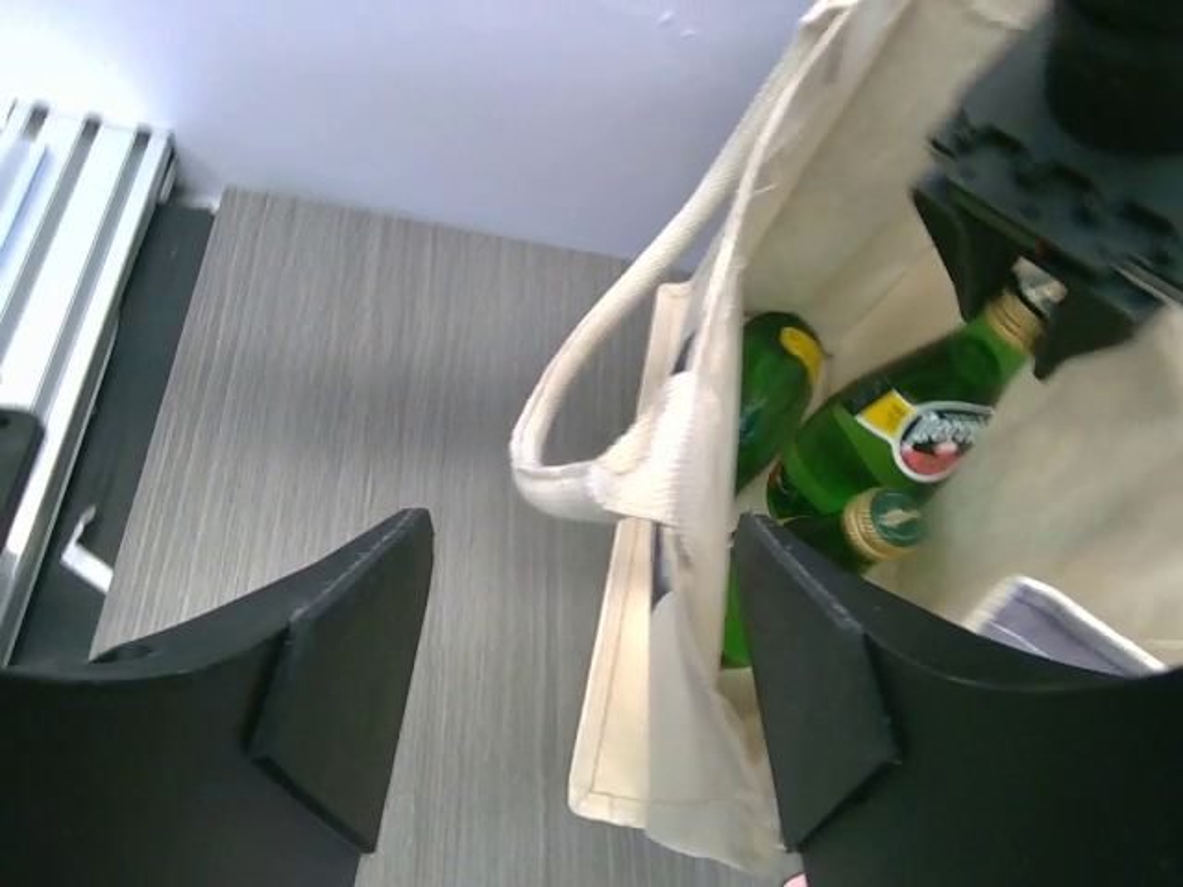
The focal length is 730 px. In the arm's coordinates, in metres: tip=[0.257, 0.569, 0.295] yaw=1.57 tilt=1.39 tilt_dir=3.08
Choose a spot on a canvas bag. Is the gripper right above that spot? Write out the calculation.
Canvas bag: at (1065, 494)
Where the gripper would land: (432, 716)
Error right in the picture ≈ 0.227 m
Error up in the picture ≈ 0.069 m
Picture right, in the arm's axes = (cos(yaw), sin(yaw)) = (cos(1.57), sin(1.57)) = (0.001, 1.000)
Picture up, in the arm's axes = (-sin(yaw), cos(yaw)) = (-1.000, 0.001)
Move = error right * picture right + error up * picture up = 0.227 * (0.001, 1.000) + 0.069 * (-1.000, 0.001) = (-0.069, 0.227) m
Target = tip + move = (0.257, 0.569) + (-0.069, 0.227) = (0.188, 0.796) m
Length of the move = sqrt((-0.069)^2 + 0.227^2) = 0.237 m
Lined up (within 0.02 m)? 0.237 >= 0.02, so no
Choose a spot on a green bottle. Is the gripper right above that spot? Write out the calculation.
Green bottle: at (897, 429)
Where the gripper would land: (432, 716)
Error right in the picture ≈ 0.150 m
Error up in the picture ≈ 0.088 m
Picture right, in the arm's axes = (cos(yaw), sin(yaw)) = (cos(1.57), sin(1.57)) = (0.001, 1.000)
Picture up, in the arm's axes = (-sin(yaw), cos(yaw)) = (-1.000, 0.001)
Move = error right * picture right + error up * picture up = 0.150 * (0.001, 1.000) + 0.088 * (-1.000, 0.001) = (-0.088, 0.150) m
Target = tip + move = (0.257, 0.569) + (-0.088, 0.150) = (0.169, 0.719) m
Length of the move = sqrt((-0.088)^2 + 0.150^2) = 0.174 m
Lined up (within 0.02 m)? 0.174 >= 0.02, so no
